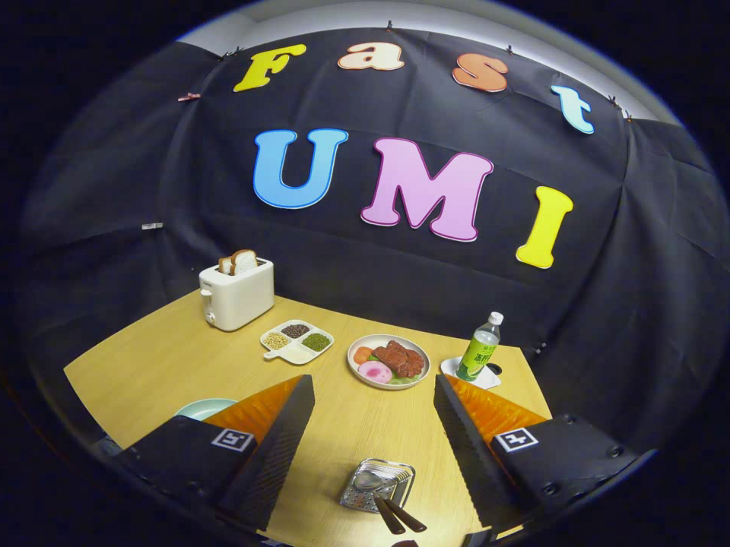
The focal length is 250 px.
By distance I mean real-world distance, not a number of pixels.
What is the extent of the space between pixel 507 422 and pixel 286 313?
0.738m

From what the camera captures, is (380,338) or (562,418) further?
(380,338)

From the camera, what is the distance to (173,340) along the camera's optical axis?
48.3 cm

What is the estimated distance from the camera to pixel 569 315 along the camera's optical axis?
639 millimetres

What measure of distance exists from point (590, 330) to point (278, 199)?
3.619 feet

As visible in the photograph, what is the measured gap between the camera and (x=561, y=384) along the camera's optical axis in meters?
0.576

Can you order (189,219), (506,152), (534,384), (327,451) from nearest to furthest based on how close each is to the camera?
(327,451), (534,384), (506,152), (189,219)

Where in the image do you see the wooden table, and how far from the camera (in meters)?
(192,357), 0.450 meters

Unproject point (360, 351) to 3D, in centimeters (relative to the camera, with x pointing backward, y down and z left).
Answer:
(-58.4, 21.9, 1.4)

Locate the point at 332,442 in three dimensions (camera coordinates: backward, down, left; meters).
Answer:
(-0.318, 0.318, 0.059)

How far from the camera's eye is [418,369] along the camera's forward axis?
51.0 centimetres

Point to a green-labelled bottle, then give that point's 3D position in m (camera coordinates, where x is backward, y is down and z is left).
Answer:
(481, 348), at (-0.443, 0.172, -0.234)

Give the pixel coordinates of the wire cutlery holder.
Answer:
(377, 483)

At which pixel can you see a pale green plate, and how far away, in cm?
[204,409], 30.2 cm

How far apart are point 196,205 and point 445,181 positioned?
0.875 metres

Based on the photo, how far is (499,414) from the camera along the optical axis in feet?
0.268

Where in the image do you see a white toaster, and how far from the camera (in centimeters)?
(236, 293), 57.0 centimeters

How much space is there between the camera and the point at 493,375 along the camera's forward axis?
500 mm

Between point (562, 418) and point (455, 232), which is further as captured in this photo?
point (455, 232)

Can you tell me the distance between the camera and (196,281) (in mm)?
860

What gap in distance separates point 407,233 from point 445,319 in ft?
1.053

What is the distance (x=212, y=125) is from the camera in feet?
2.059

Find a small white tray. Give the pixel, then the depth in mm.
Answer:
(487,377), 493 mm
